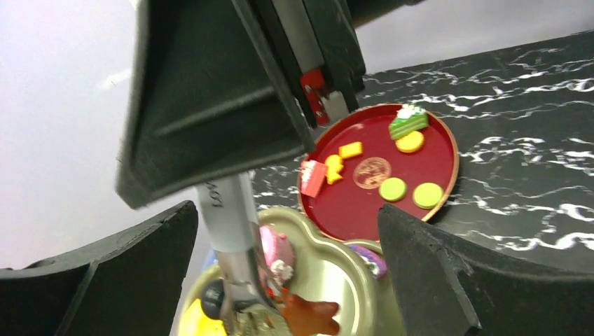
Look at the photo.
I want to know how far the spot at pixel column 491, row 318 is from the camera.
6.6 centimeters
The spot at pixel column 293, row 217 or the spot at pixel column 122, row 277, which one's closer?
the spot at pixel column 122, row 277
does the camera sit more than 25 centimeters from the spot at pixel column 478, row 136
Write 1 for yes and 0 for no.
1
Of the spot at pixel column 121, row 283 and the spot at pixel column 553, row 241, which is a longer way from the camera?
the spot at pixel column 553, row 241
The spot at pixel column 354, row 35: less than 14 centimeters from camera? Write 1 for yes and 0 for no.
1
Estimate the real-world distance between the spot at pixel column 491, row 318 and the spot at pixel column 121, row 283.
9.3 centimeters
